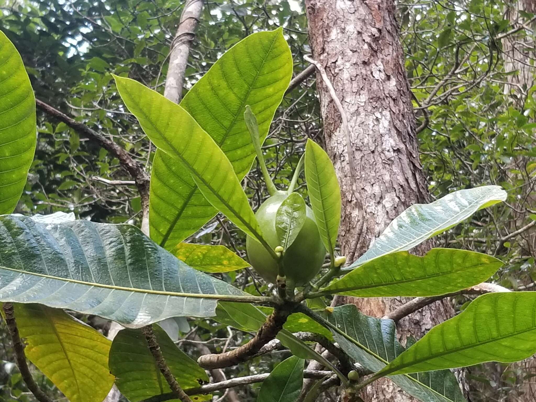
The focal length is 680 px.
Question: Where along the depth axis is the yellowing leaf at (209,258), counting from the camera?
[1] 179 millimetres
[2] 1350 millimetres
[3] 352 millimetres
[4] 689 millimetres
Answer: [4] 689 millimetres

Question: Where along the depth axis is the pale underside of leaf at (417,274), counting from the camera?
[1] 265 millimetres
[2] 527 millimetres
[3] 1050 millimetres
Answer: [2] 527 millimetres

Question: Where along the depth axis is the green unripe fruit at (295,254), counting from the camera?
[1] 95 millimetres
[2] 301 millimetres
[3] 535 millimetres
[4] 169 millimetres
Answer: [3] 535 millimetres

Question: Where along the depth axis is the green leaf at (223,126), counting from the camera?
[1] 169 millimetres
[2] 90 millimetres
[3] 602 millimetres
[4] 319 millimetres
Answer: [3] 602 millimetres

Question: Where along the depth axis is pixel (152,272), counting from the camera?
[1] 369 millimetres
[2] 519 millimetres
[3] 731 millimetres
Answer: [2] 519 millimetres

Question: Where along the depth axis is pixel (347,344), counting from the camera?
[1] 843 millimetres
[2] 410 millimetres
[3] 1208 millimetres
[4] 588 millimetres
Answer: [4] 588 millimetres

